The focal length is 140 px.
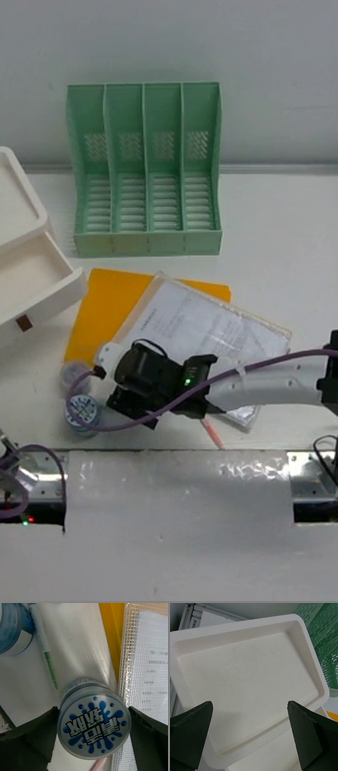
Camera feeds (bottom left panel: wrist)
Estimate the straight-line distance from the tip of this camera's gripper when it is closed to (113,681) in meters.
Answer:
0.051

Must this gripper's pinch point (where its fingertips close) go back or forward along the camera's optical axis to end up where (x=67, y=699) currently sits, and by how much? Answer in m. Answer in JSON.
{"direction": "back", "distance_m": 0.030}

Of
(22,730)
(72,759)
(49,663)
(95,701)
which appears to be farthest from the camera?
(72,759)

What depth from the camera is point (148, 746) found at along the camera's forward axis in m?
0.087

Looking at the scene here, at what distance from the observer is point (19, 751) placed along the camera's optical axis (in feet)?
0.235

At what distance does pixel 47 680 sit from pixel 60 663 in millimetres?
25

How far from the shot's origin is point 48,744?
11.5cm

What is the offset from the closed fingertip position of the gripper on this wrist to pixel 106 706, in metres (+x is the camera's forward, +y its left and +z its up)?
(-0.039, -0.009, 0.008)

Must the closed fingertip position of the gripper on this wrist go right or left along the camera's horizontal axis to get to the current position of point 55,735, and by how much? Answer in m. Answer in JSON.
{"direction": "left", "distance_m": 0.036}

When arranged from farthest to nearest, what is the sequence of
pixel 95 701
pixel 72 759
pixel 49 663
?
pixel 72 759, pixel 49 663, pixel 95 701

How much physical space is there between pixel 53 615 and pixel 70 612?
19 millimetres

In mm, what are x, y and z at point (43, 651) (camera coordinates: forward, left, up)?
(155, 44, 39)

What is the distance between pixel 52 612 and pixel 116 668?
3.77 inches

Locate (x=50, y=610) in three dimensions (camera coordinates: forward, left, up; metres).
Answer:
(0.152, 0.037, 0.083)

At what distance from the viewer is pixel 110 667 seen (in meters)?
0.173

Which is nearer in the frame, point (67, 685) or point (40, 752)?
point (40, 752)

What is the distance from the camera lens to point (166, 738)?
2.53 inches

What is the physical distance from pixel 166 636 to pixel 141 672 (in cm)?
5.2

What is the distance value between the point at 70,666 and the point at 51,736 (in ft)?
0.272

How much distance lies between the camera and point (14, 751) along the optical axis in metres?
0.067

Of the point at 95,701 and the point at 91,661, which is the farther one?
the point at 91,661

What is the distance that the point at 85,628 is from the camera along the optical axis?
0.525ft

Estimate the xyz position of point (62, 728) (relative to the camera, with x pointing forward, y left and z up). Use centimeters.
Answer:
(11.2, 1.7, -3.4)

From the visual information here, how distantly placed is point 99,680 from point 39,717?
3.52 inches

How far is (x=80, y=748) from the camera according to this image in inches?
4.58

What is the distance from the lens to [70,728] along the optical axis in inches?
4.39

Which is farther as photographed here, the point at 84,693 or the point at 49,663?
the point at 49,663
